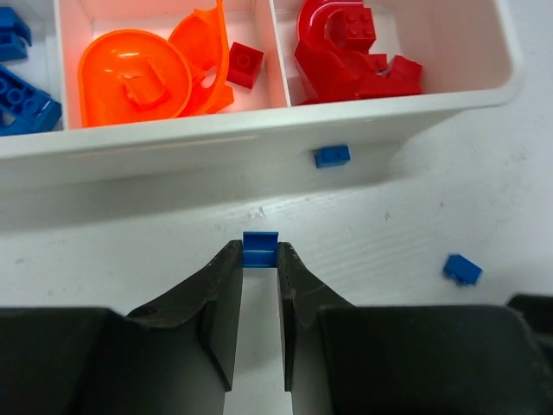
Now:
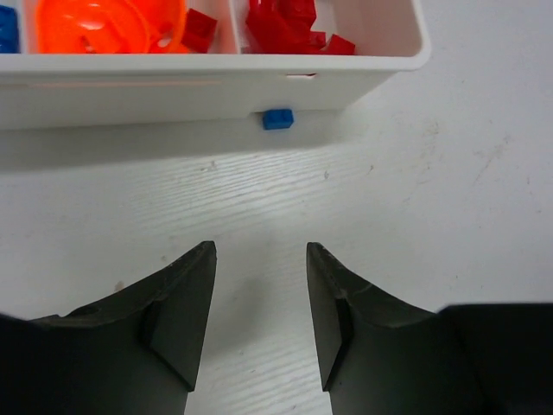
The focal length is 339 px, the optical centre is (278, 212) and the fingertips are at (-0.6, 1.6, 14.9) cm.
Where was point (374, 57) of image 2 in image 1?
[446, 94]
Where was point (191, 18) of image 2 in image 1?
[235, 54]
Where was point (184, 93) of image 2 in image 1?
[229, 145]
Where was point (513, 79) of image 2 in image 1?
out of view
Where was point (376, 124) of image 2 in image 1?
[447, 154]
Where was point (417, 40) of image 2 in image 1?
[505, 66]
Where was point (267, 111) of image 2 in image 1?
[320, 149]
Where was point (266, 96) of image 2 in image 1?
[318, 138]
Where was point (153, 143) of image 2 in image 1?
[197, 189]
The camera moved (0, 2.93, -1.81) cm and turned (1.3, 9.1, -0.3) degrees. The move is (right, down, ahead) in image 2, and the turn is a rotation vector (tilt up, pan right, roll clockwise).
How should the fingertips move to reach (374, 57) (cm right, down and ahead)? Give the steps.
Match in image 1: (446, 94)
Lens distortion: small
With the camera's turn undone = (446, 94) rotated by (-1.3, -9.1, 0.3) degrees = (383, 110)
Shift in y = 110 − 57 = 53 px
Pixels from centre = 110 − 212 = -102 px
Depth = (focal length × move down − pixels from centre × move ahead) ÷ shift = (339 × 2.93 − (-102) × (-1.81)) ÷ 53 = (993.27 − 184.62) ÷ 53 = 808.65 ÷ 53 = 15.3 cm
Right of the camera = (x − centre x) × depth ÷ focal length = (374 − 278) × 15.3 ÷ 339 = 4.3 cm
Down from the camera = (y − centre y) × depth ÷ focal length = (57 − 212) × 15.3 ÷ 339 = -7.0 cm
Offset = (right, down, depth) − fingertips = (4.3, -7.0, 15.3) − (-0.6, 1.6, 14.9) = (4.9, -8.6, 0.4) cm
Would the fingertips close on that exact spot? no
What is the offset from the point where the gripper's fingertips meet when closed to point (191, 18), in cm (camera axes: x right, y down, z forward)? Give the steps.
Match in image 1: (235, 54)
Lens distortion: small
With the camera's turn undone = (235, 54) rotated by (-1.3, -9.1, 0.3) degrees = (180, 58)
Shift in y = 58 − 18 = 40 px
Pixels from centre = 58 − 212 = -154 px
Depth = (focal length × move down − pixels from centre × move ahead) ÷ shift = (339 × 2.93 − (-154) × (-1.81)) ÷ 40 = (993.27 − 278.74) ÷ 40 = 714.53 ÷ 40 = 17.9 cm
Right of the camera = (x − centre x) × depth ÷ focal length = (191 − 278) × 17.9 ÷ 339 = -4.6 cm
Down from the camera = (y − centre y) × depth ÷ focal length = (18 − 212) × 17.9 ÷ 339 = -10.2 cm
Offset = (right, down, depth) − fingertips = (-4.6, -10.2, 17.9) − (-0.6, 1.6, 14.9) = (-4.0, -11.8, 3.0) cm
Would the fingertips close on that exact spot? no
